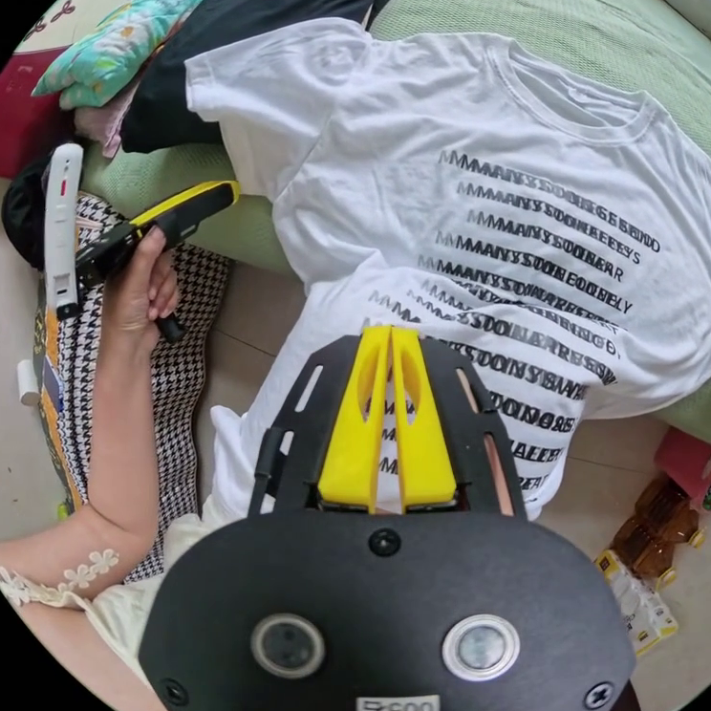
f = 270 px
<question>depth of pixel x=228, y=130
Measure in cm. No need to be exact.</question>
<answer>21 centimetres</answer>
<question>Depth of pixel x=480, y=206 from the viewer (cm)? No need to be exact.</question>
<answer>20 centimetres</answer>
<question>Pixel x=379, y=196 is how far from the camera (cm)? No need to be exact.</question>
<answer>23 centimetres</answer>
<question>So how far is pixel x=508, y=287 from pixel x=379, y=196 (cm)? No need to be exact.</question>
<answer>15 centimetres</answer>
